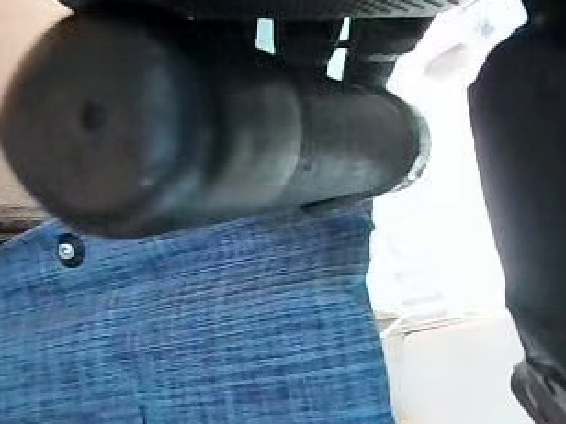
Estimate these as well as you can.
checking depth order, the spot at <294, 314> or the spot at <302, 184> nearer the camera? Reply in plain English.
Pretty sure it's the spot at <302, 184>.

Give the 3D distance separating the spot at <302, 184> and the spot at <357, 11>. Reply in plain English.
Approximately 32 millimetres.

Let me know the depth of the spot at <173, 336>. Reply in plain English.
It's 198 millimetres away.

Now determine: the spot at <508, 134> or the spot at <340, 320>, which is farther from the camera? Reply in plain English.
That would be the spot at <340, 320>.

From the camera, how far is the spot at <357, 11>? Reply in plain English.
It's about 87 millimetres away.

